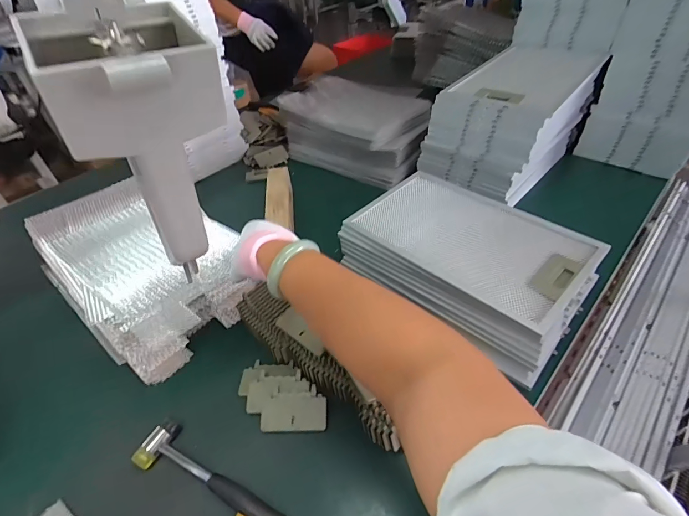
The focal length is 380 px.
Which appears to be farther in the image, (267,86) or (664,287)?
(267,86)

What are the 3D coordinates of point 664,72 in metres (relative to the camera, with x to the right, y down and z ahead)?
(0.584, -0.339, 0.701)

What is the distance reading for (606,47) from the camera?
2.537 feet

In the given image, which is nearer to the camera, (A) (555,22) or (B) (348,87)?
(A) (555,22)

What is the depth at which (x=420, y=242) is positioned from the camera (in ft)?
1.94

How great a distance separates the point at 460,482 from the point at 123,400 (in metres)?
0.51

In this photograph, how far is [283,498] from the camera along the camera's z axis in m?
0.44

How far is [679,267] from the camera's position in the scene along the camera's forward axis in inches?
31.45

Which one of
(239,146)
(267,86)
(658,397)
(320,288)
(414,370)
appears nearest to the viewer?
(414,370)

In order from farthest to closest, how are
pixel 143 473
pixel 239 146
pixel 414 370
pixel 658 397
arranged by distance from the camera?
pixel 239 146, pixel 658 397, pixel 143 473, pixel 414 370

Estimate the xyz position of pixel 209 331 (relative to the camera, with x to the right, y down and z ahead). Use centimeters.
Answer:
(-22.0, 12.1, 62.8)

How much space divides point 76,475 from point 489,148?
794 mm

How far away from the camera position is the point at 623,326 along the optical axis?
71.8 cm

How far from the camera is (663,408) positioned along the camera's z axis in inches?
25.06

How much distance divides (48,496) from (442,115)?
0.83m

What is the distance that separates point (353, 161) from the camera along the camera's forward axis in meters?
0.92

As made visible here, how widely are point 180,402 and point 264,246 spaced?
0.28m

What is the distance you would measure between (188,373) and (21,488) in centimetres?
22.3

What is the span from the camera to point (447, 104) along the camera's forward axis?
2.367 feet

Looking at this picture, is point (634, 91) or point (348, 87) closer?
point (634, 91)

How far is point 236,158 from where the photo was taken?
101.8 cm

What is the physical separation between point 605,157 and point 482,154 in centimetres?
37.1

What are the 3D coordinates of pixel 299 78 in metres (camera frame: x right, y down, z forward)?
(-0.196, -0.784, 1.677)
